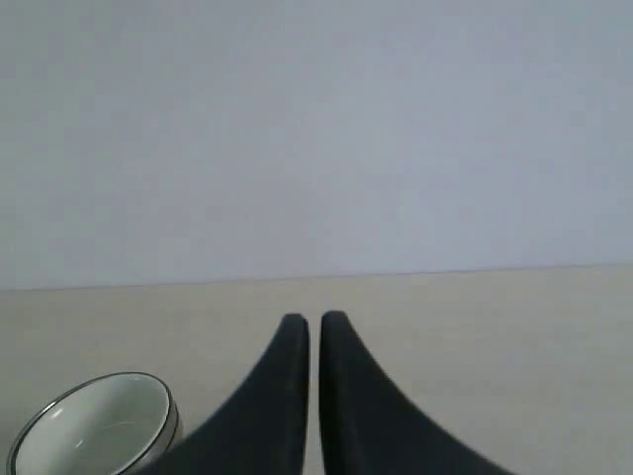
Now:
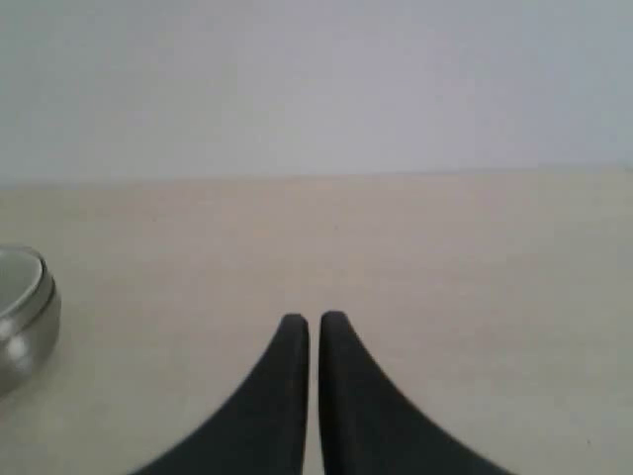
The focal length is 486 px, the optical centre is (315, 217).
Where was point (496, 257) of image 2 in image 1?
[569, 373]
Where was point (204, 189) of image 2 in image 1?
[286, 292]
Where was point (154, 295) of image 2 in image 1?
hidden
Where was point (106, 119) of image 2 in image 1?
[203, 233]
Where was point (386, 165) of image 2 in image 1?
[455, 266]
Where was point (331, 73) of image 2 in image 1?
[399, 189]
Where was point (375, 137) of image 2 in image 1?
[443, 241]
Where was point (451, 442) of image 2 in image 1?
on the gripper
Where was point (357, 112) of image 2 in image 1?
[425, 221]
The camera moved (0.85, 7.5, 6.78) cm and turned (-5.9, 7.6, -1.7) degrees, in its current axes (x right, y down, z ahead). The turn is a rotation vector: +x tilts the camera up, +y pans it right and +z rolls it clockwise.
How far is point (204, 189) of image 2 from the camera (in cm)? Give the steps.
Match in image 1: (286, 292)
Lens distortion: small
Corrected for the turn = (286, 292) rotated by (5.9, -7.6, 1.7) degrees = (220, 240)
Shift in y = 240 - 189 = 51 px
Pixels from centre = 240 - 217 = 23 px
Depth = (focal length * move down - pixels from centre * move ahead) / shift = (486 * 7.5 - 23 * 6.78) / 51 = (3645 - 155.94) / 51 = 3489.06 / 51 = 68.4 cm
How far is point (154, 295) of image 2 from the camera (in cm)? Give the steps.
Match in image 1: hidden, so can't triangulate
Estimated depth: about 47.0 cm
